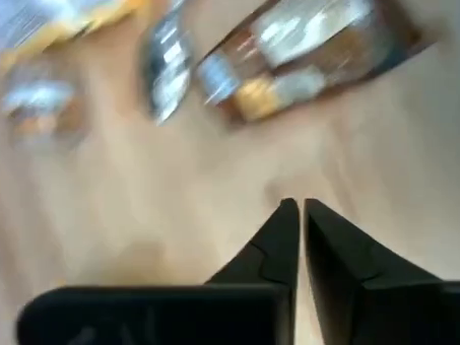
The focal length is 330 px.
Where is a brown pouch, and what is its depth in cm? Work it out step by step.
Location: (332, 32)
Edge pixels: (199, 79), (399, 4)
Size in pixels = √((399 − 199)² + (79 − 4)²) = 214 px
Real size ≈ 11.6 cm
Distance from the camera = focal length × real size / size in pixels = 330 × 11.6 / 214 = 17.9 cm
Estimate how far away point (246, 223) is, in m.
0.214
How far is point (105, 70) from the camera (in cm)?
23.8
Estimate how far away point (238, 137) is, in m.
0.213
